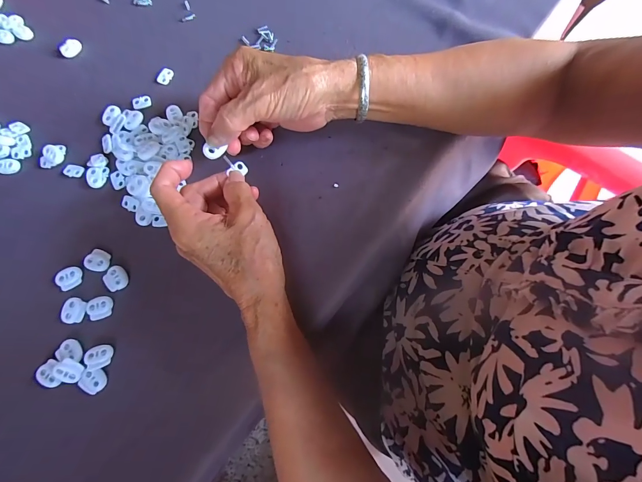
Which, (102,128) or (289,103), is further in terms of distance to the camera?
(102,128)

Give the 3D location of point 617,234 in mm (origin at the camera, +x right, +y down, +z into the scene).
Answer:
(186, -4, 200)

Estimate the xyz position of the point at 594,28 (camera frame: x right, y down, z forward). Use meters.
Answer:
(1.342, -1.043, 1.567)

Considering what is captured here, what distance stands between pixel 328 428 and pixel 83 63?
45.1 centimetres

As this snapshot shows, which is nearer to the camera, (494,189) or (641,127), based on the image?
(641,127)

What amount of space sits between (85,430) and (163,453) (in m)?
0.067

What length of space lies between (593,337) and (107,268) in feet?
1.196

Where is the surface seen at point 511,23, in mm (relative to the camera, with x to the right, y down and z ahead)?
(214, -245, 359)

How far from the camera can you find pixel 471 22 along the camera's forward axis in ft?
1.168

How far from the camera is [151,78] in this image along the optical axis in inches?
13.73

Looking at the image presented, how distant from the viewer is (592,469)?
13.3 cm

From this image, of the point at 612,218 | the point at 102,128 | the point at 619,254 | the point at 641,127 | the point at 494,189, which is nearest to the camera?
the point at 619,254

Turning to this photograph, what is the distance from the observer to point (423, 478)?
30.8 centimetres

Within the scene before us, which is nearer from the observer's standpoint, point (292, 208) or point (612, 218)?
point (612, 218)

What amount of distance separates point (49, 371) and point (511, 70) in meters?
0.467

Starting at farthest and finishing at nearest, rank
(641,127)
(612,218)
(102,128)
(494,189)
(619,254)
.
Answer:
(494,189)
(102,128)
(641,127)
(612,218)
(619,254)

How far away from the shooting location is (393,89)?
0.274m

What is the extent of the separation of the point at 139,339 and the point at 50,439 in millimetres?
101

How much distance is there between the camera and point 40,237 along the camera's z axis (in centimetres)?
30.9

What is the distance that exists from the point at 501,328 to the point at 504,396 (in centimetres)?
4.5

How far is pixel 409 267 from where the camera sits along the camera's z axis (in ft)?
1.109

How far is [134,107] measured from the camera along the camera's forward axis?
0.339 metres

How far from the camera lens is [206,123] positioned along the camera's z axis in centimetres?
27.1
